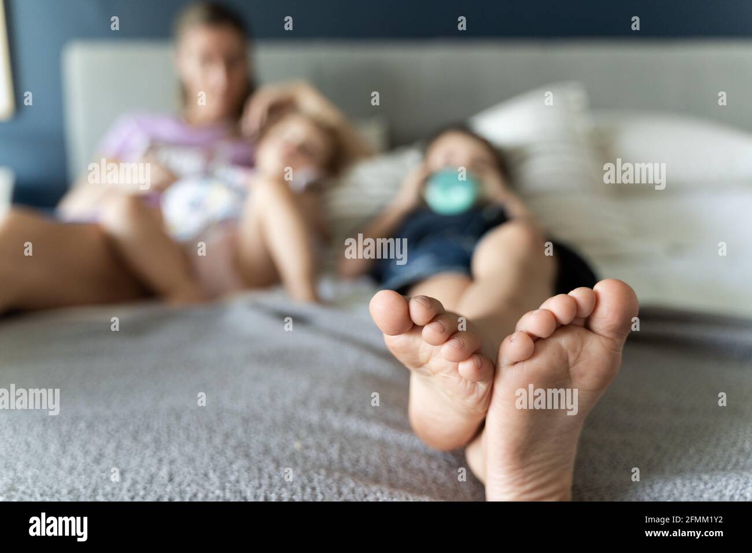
Please check if the teal sippy cup's width goes beyond 0.13 m. Answer yes or no.

No

Tell me the distance between the teal sippy cup located at [450, 192] and the white pillow located at [544, 139]. No need to be exact.

0.3 m

